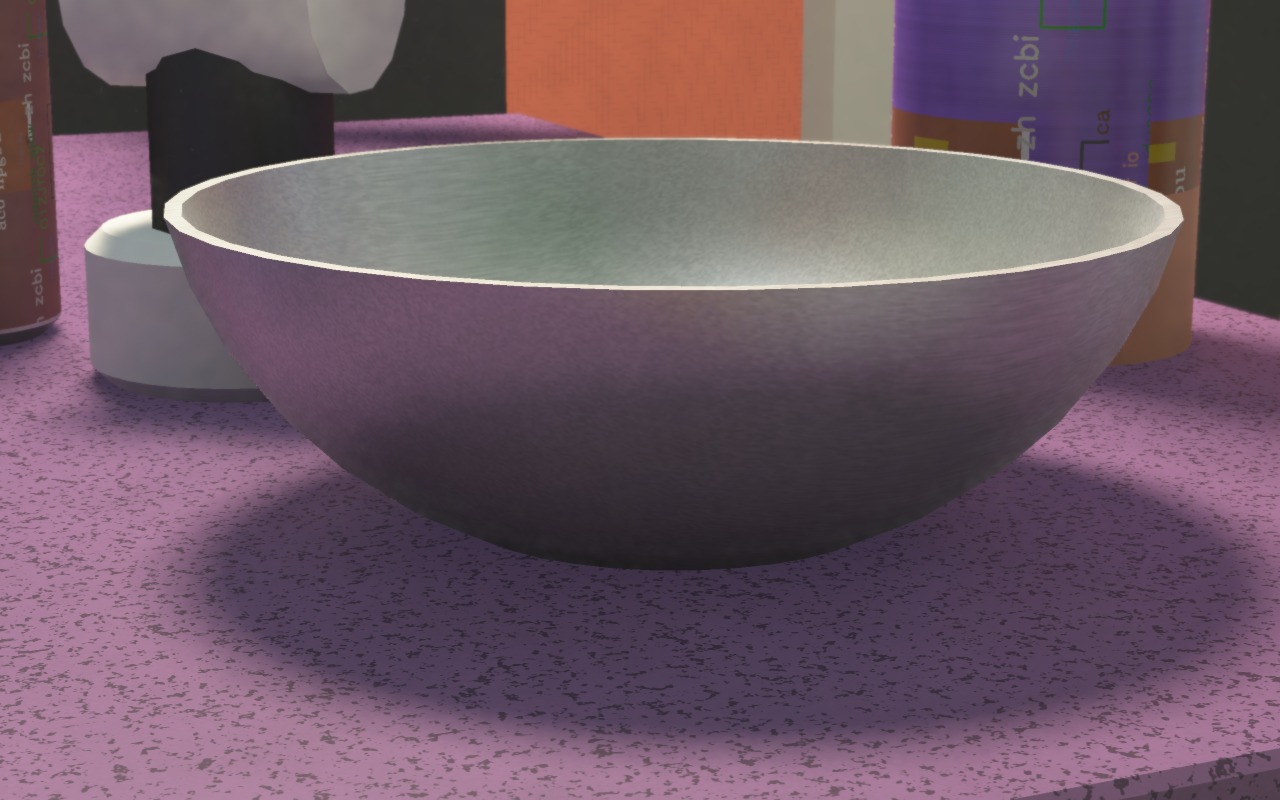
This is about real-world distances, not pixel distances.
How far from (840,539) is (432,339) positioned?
8.4 cm

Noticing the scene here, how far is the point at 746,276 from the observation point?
0.517 m

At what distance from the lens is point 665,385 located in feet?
1.181

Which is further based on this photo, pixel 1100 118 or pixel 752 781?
pixel 1100 118

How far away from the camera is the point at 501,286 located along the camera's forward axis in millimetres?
355

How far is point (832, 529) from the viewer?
39.8 centimetres

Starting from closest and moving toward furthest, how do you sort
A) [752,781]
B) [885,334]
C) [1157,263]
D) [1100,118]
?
[752,781], [885,334], [1157,263], [1100,118]

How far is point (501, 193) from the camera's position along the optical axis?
1.695 feet

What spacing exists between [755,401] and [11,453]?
0.635 ft

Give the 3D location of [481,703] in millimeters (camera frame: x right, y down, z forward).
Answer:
(-23, 44, 350)

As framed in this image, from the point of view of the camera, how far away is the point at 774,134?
336.3 cm

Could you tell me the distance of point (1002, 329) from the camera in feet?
1.217

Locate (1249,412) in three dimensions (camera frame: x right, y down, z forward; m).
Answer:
(0.133, 0.003, 0.528)

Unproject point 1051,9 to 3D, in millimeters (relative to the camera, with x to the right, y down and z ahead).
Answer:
(94, -90, 554)

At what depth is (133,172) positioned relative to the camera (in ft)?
2.947

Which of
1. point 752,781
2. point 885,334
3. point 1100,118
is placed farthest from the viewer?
point 1100,118

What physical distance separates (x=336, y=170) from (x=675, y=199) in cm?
7.6

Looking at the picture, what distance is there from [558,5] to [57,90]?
2.245 m

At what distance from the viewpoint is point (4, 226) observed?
1.913ft

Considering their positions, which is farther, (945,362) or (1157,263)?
(1157,263)

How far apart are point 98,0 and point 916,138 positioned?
0.194m

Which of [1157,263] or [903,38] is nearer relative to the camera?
[1157,263]

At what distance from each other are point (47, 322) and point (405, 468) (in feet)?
0.776
